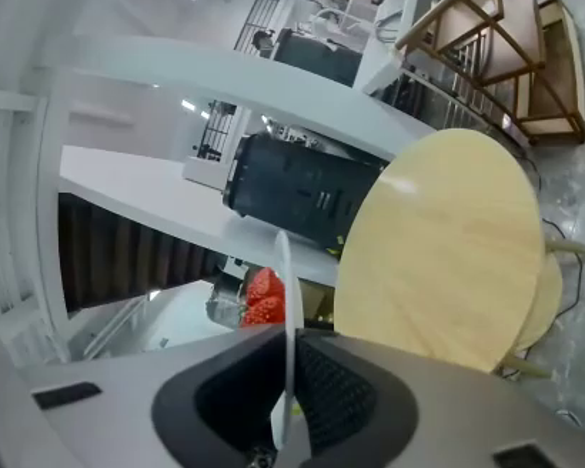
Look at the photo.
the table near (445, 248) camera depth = 0.311 m
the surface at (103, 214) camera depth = 1.660 m
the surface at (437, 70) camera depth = 0.973 m
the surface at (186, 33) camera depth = 4.142 m
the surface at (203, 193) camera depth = 2.003 m
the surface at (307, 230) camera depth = 1.335 m
